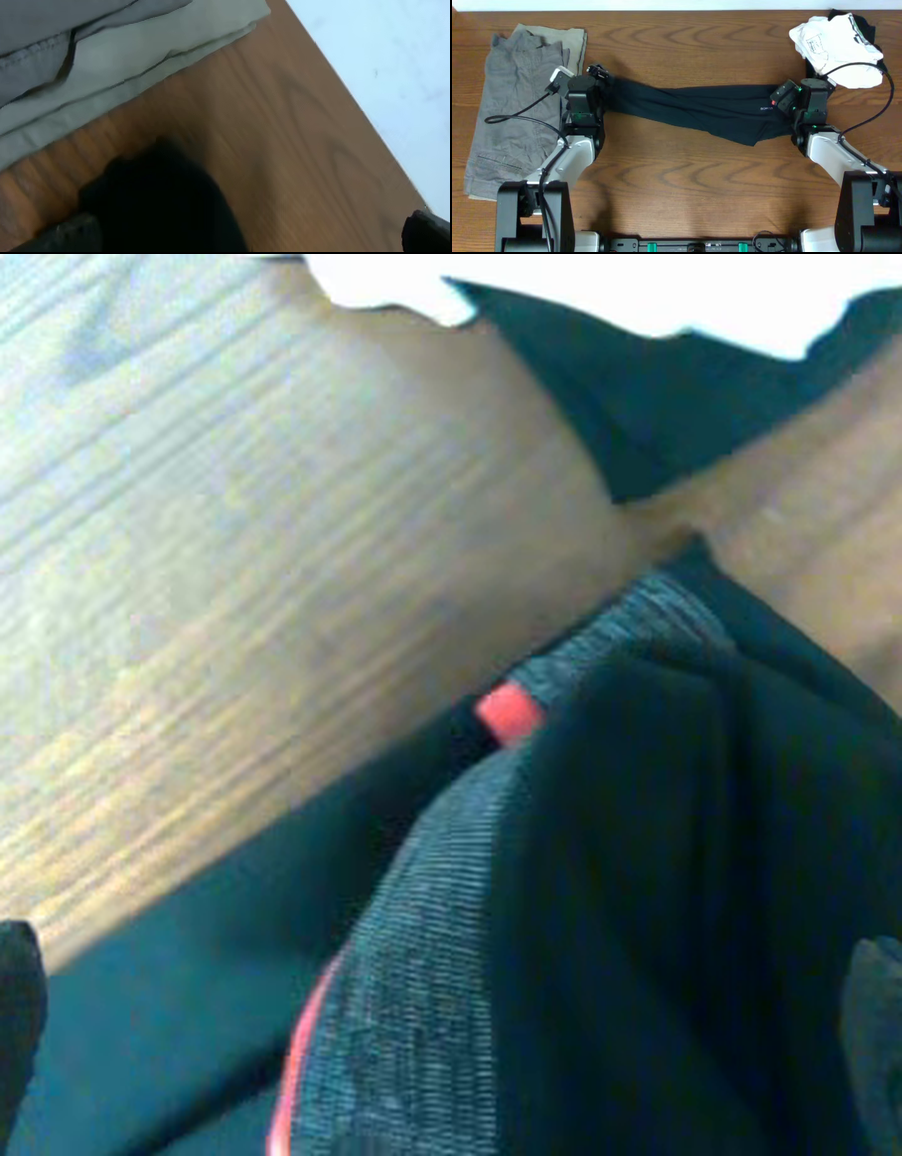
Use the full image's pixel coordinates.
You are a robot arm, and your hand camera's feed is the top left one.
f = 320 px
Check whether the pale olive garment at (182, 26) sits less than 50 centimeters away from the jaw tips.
yes
